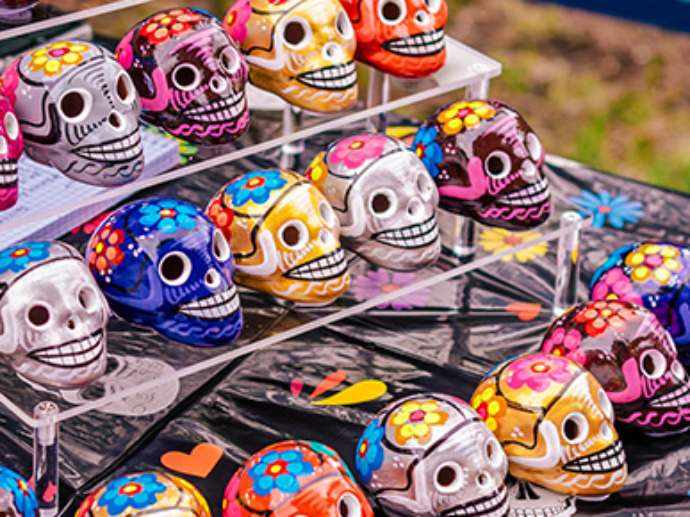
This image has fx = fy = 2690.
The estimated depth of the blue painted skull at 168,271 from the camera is 1.3 m.
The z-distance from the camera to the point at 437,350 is 1.5 m.
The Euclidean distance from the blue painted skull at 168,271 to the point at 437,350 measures 0.2 m.
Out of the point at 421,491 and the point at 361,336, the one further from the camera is the point at 361,336.
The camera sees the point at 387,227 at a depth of 1.4 m.
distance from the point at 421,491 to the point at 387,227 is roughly 0.2 m
